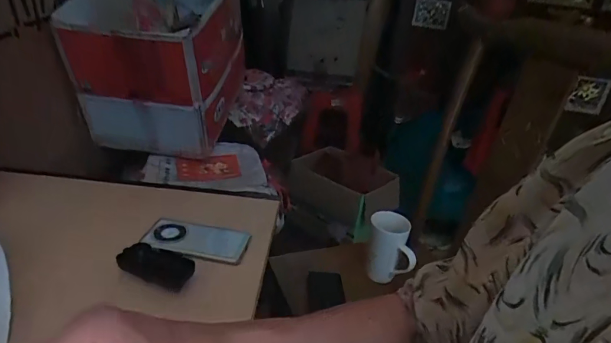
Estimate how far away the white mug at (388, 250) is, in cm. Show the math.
Edges: (386, 210), (386, 283)
Physical span ≈ 16.2 cm
Span in the image = 283 - 210 = 73 px
Focal length ≈ 420 px
Distance = focal length · physical span / span in the image = 420 · 16.2 / 73 = 93.2 cm
